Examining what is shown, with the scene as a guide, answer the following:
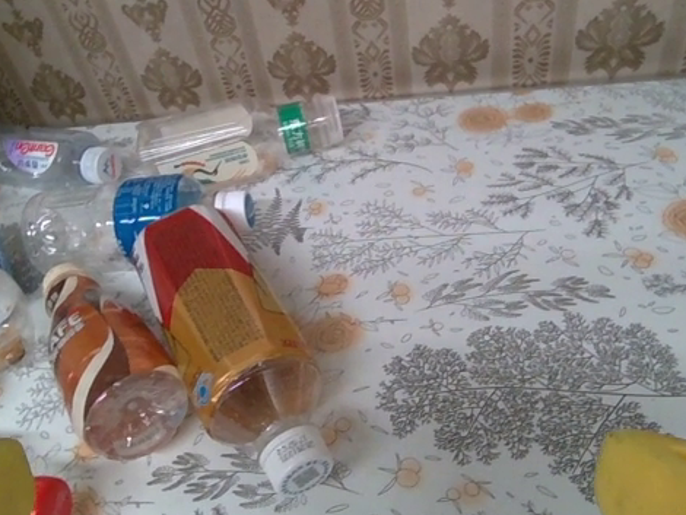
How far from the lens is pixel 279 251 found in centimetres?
40.8

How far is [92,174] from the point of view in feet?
1.524

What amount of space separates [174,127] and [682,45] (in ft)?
1.424

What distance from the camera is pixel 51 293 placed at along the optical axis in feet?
1.187

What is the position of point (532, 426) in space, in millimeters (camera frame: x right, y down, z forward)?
(94, 85, 292)

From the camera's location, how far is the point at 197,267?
314 mm

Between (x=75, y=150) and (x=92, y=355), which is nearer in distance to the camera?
(x=92, y=355)

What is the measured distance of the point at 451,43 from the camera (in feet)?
1.706

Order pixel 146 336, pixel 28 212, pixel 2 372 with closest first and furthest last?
pixel 146 336 < pixel 2 372 < pixel 28 212

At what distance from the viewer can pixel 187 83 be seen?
22.96 inches

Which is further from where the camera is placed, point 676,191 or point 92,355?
point 676,191

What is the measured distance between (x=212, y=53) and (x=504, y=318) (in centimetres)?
39.2

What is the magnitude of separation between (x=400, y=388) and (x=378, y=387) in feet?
0.040

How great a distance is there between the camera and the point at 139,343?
0.293m

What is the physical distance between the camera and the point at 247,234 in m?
0.428

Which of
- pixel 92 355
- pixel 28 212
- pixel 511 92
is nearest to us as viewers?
pixel 92 355

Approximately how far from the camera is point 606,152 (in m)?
0.430

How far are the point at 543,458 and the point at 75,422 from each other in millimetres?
227

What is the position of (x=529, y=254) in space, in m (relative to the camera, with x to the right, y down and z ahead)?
(0.118, -0.002, 0.372)

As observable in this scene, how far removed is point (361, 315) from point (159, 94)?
1.250 ft

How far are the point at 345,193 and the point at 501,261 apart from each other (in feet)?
0.441

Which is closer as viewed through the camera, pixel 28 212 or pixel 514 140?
pixel 28 212

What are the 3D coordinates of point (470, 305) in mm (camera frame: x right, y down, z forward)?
(77, 29, 351)
